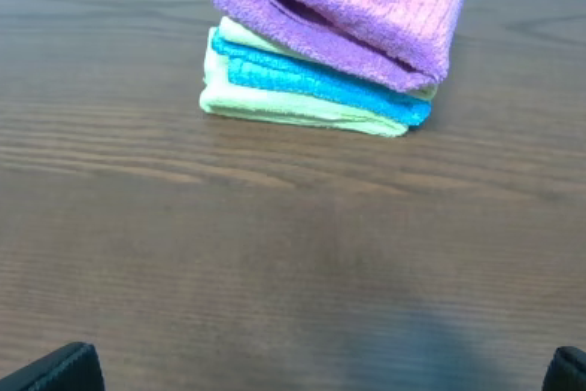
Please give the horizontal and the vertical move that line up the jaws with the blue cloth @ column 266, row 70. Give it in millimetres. 36 mm to the left, then 4 mm up
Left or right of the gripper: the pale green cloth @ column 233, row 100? left
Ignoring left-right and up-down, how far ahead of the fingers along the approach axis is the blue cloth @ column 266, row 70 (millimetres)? around 269 mm
